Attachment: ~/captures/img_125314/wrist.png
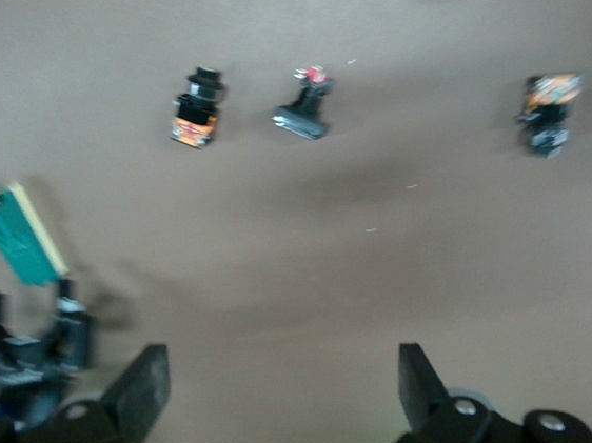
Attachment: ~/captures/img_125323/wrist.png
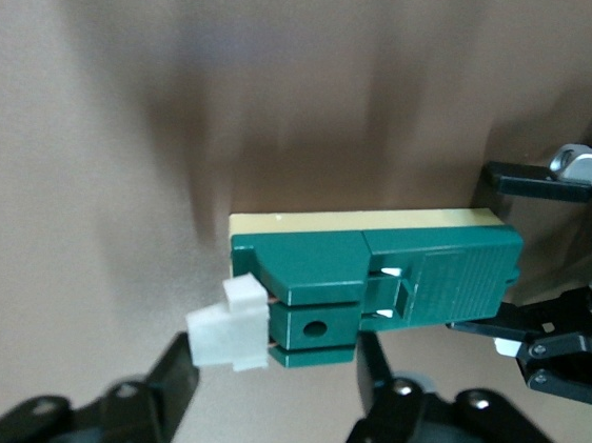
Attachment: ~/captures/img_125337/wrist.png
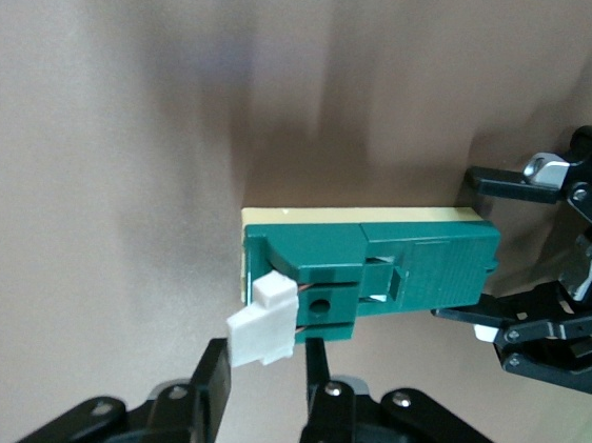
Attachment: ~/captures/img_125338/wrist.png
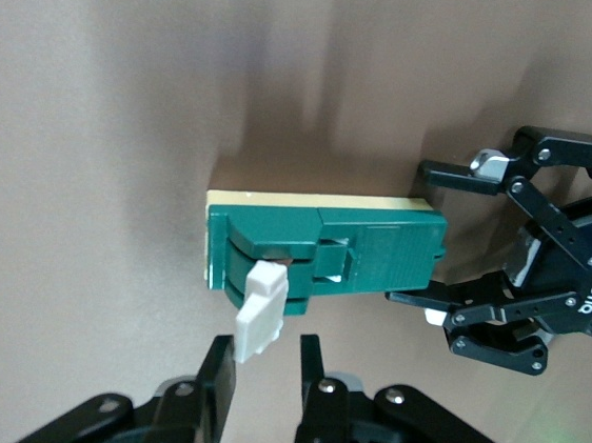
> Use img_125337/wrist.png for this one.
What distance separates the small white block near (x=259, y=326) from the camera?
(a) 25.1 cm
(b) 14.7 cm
(b) 14.7 cm
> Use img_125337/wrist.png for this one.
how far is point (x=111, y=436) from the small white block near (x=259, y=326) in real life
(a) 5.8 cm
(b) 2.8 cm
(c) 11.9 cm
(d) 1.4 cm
(a) 5.8 cm
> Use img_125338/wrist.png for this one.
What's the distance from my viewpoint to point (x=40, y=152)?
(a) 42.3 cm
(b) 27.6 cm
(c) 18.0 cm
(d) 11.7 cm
(c) 18.0 cm
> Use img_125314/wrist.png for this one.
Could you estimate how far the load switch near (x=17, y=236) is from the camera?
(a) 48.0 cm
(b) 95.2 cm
(a) 48.0 cm
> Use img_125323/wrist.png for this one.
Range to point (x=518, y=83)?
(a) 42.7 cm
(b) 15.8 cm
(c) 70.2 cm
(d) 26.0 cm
(b) 15.8 cm
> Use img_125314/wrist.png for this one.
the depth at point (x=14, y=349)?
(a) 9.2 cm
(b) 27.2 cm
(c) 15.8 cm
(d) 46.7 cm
(d) 46.7 cm
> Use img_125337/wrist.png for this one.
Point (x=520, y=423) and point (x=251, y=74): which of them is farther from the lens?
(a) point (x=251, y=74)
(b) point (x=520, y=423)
(b) point (x=520, y=423)
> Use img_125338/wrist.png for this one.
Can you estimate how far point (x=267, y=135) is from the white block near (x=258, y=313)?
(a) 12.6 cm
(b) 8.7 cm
(b) 8.7 cm
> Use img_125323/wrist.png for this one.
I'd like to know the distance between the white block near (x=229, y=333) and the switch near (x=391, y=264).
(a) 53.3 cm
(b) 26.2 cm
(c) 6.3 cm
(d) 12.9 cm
(c) 6.3 cm
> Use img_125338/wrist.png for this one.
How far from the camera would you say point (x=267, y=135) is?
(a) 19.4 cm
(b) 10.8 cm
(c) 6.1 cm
(a) 19.4 cm
